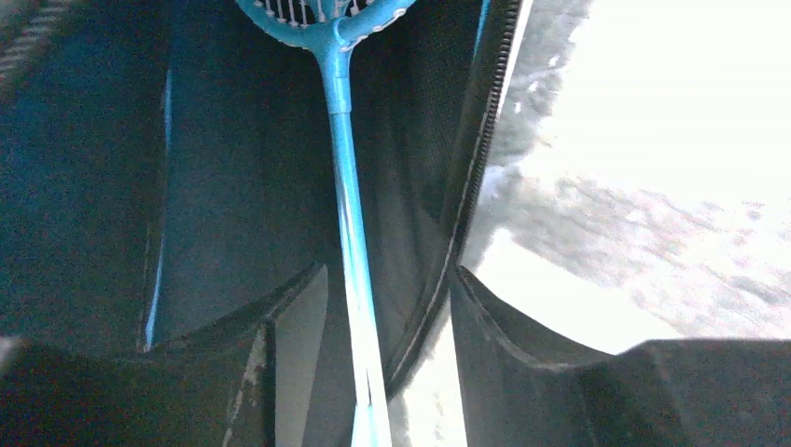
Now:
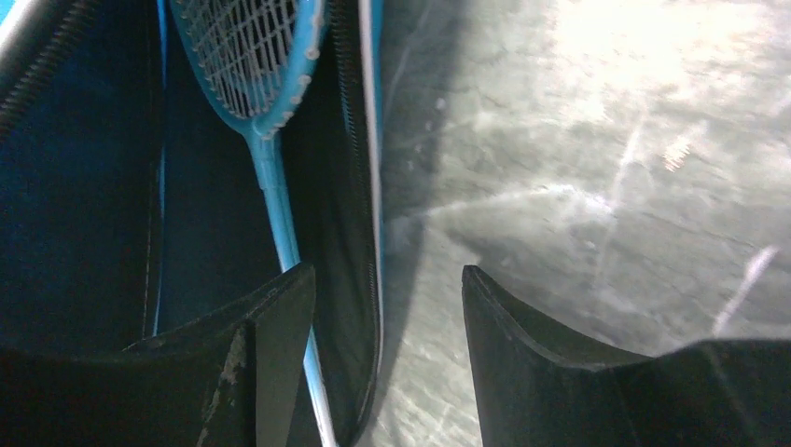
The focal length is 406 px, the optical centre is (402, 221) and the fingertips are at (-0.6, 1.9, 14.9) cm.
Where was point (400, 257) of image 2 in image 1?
[482, 211]
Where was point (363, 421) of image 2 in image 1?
[397, 380]
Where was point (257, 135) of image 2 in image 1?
[339, 43]
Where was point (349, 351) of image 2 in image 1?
[392, 303]
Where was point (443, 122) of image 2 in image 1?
[575, 57]
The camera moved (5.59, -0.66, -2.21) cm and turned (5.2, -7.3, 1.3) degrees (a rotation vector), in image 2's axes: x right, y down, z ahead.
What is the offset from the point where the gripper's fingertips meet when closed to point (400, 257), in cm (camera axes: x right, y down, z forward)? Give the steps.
Match in image 1: (482, 211)
Lens distortion: small
Corrected for the turn = (482, 211) rotated by (-5.2, 7.3, -1.3) degrees = (538, 246)
Disparity in x = 538 − 400 = 138 px
Pixels from centre = 538 − 402 = 136 px
Depth = (focal length × move right − pixels from centre × move ahead) ÷ disparity = (406 × 5.59 − 136 × (-2.21)) ÷ 138 = (2269.54 − (-300.56)) ÷ 138 = 2570.1 ÷ 138 = 18.6 cm
Right of the camera = (x − centre x) × depth ÷ focal length = (400 − 402) × 18.6 ÷ 406 = -0.1 cm
Down from the camera = (y − centre y) × depth ÷ focal length = (257 − 221) × 18.6 ÷ 406 = 1.6 cm
Offset = (right, down, depth) − fingertips = (-0.1, 1.6, 18.6) − (-0.6, 1.9, 14.9) = (0.5, -0.3, 3.7) cm
Between the fingers? no
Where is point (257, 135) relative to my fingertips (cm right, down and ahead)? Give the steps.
Match in image 1: (339, 43)
Lens distortion: small
Corrected for the turn = (339, 43) rotated by (-5.2, 7.3, -1.3) degrees = (389, 88)
Disparity in x = 389 − 257 = 132 px
Pixels from centre = 389 − 402 = -13 px
Depth = (focal length × move right − pixels from centre × move ahead) ÷ disparity = (406 × 5.59 − (-13) × (-2.21)) ÷ 132 = (2269.54 − 28.73) ÷ 132 = 2240.81 ÷ 132 = 17.0 cm
Right of the camera = (x − centre x) × depth ÷ focal length = (257 − 402) × 17.0 ÷ 406 = -6.1 cm
Down from the camera = (y − centre y) × depth ÷ focal length = (135 − 221) × 17.0 ÷ 406 = -3.6 cm
Offset = (right, down, depth) − fingertips = (-6.1, -3.6, 17.0) − (-0.6, 1.9, 14.9) = (-5.5, -5.5, 2.1) cm
Between the fingers? no
